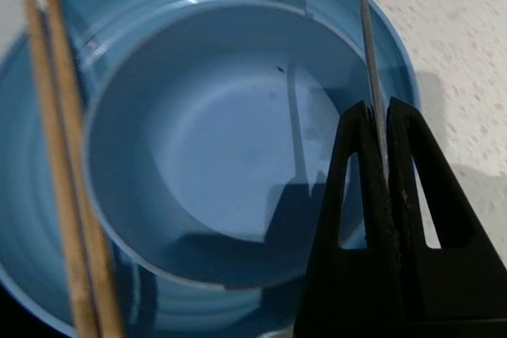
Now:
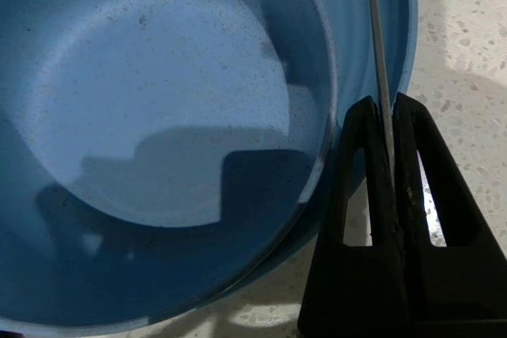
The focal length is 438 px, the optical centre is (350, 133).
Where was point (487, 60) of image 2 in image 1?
[472, 153]
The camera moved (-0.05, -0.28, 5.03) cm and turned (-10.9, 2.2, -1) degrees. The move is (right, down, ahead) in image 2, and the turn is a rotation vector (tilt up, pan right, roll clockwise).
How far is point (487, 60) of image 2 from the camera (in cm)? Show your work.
Same point in image 1: (472, 153)
Lens distortion: small
Corrected for the turn = (472, 153) rotated by (10.9, -2.2, 1) degrees = (455, 71)
Parallax in x = 455 - 487 = -32 px
Pixels from centre = 455 - 350 = 105 px
Depth = (focal length * move right - pixels from centre * move ahead) / parallax = (438 * (-0.05) - 105 * 5.03) / (-32) = (-21.9 - 528.15) / (-32) = -550.05 / (-32) = 17.2 cm
